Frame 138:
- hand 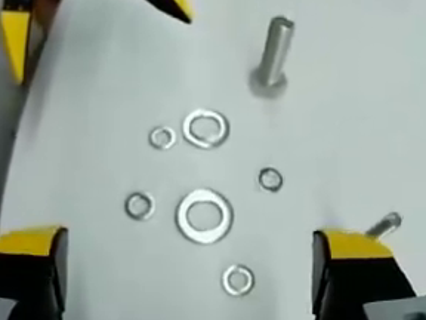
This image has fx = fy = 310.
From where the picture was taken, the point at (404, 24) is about 0.368m away.
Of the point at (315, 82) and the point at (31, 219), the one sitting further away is the point at (315, 82).
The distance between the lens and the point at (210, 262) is 0.182m.
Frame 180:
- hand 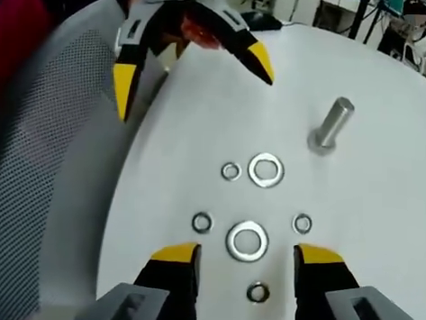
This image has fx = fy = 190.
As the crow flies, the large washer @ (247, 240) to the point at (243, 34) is 0.190m.
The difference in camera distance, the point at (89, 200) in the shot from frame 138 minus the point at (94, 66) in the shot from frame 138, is -0.069m.
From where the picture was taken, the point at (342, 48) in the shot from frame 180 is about 0.308m away.
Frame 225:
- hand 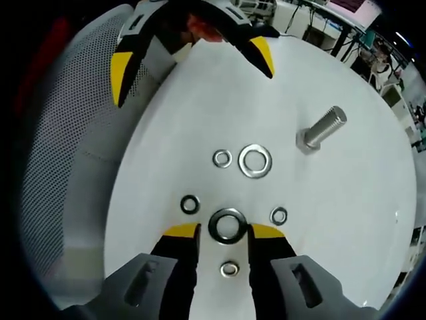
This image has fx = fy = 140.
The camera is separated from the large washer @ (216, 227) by 0.123m.
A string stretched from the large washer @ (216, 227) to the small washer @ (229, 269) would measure 0.047m.
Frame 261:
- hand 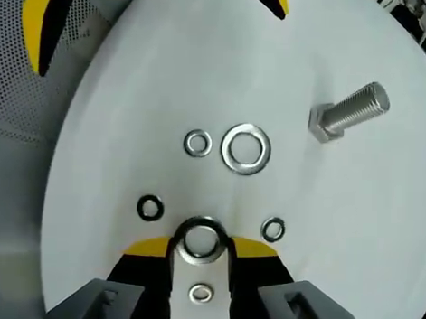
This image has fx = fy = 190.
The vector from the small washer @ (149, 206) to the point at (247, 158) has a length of 0.075m.
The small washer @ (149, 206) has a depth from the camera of 0.124m.
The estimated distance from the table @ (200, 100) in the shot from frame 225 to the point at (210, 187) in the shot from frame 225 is 0.107m.
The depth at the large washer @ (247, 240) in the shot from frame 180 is 0.150m.
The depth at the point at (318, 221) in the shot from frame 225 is 0.121m.
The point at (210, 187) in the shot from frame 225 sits 0.135m from the camera.
